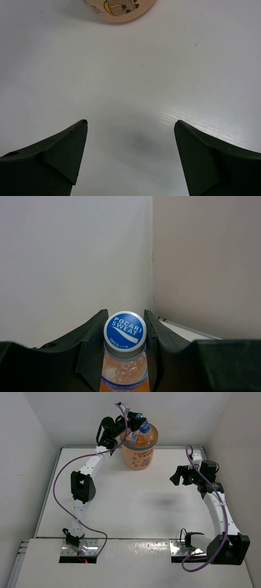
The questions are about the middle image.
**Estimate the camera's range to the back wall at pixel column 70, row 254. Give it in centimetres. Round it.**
39 centimetres.

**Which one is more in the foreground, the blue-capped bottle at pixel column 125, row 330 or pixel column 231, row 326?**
The blue-capped bottle at pixel column 125, row 330.

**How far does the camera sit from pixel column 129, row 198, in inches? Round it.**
21 inches.

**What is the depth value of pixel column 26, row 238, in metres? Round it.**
0.31 metres.

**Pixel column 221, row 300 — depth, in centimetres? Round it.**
66 centimetres.

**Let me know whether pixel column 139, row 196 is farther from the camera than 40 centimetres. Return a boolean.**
True

